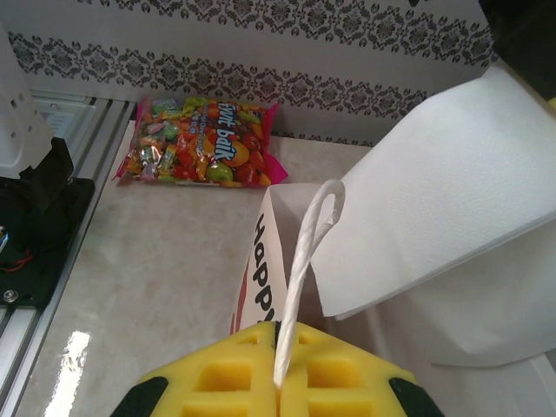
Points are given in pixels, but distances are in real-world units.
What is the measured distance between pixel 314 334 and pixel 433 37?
65.3cm

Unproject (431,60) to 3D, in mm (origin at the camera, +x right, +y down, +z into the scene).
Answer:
(278, -275, 614)

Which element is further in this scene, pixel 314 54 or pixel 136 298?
pixel 314 54

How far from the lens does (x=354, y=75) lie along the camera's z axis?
62.9 centimetres

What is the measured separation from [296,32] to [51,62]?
423mm

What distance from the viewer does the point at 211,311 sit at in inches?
16.32

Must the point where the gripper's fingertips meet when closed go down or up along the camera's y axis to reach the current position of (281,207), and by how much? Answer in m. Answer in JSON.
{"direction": "up", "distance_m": 0.038}

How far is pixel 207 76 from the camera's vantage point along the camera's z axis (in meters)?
0.617

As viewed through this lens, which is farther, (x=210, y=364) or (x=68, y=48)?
(x=68, y=48)

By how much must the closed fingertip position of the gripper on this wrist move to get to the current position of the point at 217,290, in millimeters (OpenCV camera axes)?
(-77, 64, 340)

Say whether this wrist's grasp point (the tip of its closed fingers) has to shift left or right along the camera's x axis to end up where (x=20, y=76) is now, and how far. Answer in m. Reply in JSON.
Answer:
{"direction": "left", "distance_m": 0.217}

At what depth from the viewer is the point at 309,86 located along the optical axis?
2.111 ft

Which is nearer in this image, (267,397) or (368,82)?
(267,397)

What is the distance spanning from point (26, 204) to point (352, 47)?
0.534 meters

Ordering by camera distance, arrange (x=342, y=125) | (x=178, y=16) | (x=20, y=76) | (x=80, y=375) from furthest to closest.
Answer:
1. (x=342, y=125)
2. (x=178, y=16)
3. (x=80, y=375)
4. (x=20, y=76)

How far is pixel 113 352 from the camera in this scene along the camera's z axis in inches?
14.45

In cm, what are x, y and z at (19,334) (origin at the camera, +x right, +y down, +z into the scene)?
(-27.8, 13.1, 36.3)

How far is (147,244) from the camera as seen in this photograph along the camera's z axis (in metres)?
0.458

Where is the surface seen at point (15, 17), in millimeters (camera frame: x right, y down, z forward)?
(-407, -301, 525)

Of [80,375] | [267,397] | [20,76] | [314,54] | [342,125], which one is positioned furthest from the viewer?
[342,125]

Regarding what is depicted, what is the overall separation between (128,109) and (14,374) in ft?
1.508

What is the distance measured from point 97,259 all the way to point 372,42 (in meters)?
0.548

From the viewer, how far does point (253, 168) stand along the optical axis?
53.1cm

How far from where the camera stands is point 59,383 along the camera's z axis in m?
0.340

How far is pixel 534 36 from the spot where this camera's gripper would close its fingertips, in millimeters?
141

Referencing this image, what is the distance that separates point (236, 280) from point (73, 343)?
194 millimetres

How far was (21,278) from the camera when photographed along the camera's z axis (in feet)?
1.275
